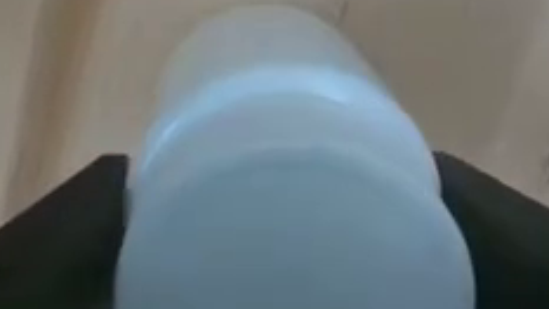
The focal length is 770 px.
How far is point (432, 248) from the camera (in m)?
0.072
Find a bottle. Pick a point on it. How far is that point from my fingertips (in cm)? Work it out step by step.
Where the fingertips would meet: at (276, 183), depth ≈ 10.9 cm
Bottle: at (295, 281), depth ≈ 7.3 cm
Forward = object depth − fingertip depth = 7.3 − 10.9 = -3.6 cm
Right of the fingertips ≈ -0.2 cm
Down from the fingertips ≈ 0.3 cm
Distance = √(forward² + right² + down²) = √((-3.6)² + (-0.2)² + 0.3²) = 3.6 cm
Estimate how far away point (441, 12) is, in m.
0.137
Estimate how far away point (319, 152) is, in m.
0.072
